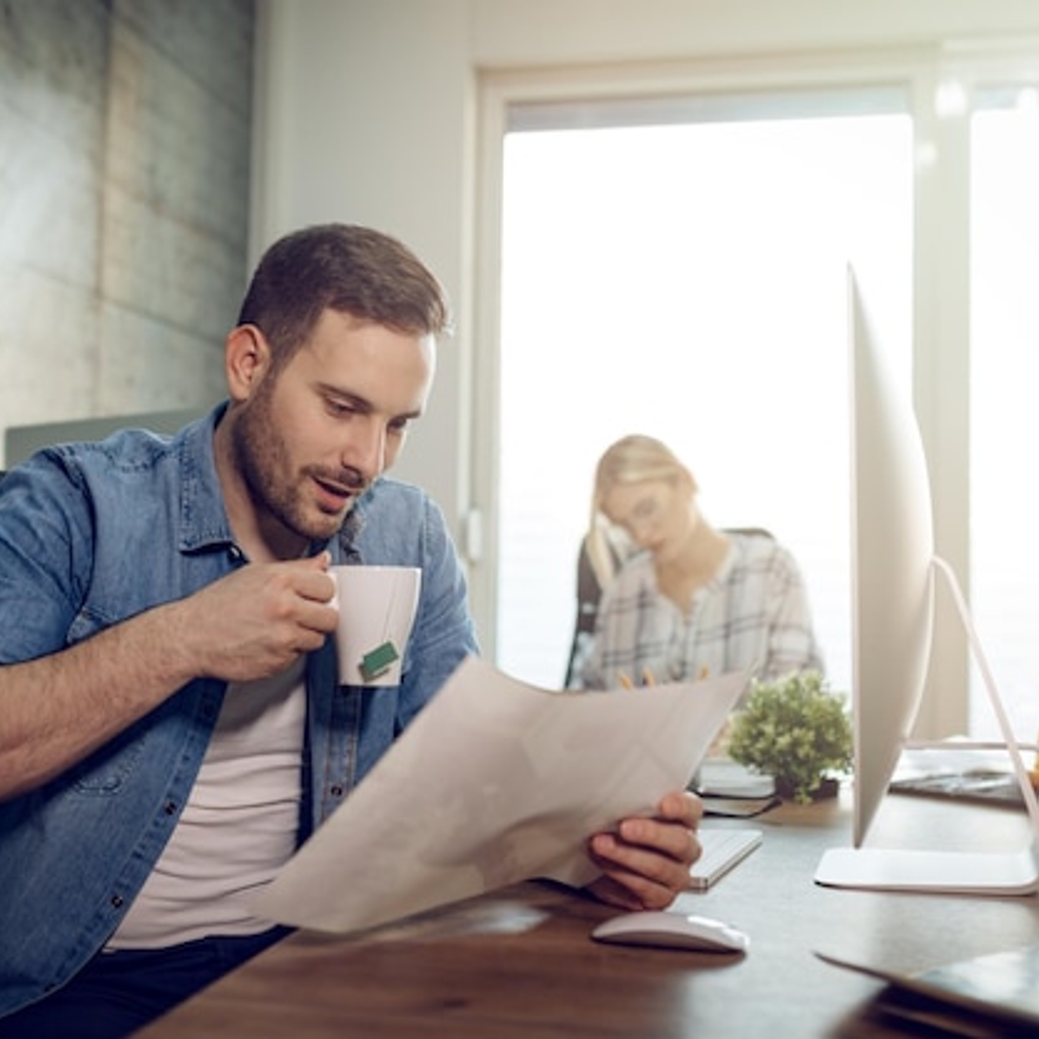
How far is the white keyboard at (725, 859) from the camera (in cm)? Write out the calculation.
Opposite edges: (688, 890), (762, 833)
Actual size ≈ 8.0 cm
Size in pixels = √((762 - 688)² + (890 - 833)²) = 93 px
Focal length ≈ 1380 px
Distance = focal length × actual size / size in pixels = 1380 × 8.0 / 93 = 118.7 cm
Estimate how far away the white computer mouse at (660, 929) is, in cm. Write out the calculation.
Opposite edges: (597, 926), (749, 941)
Actual size ≈ 9.8 cm
Size in pixels = √((749 - 597)² + (941 - 926)²) = 153 px
Distance = focal length × actual size / size in pixels = 1380 × 9.8 / 153 = 88.4 cm
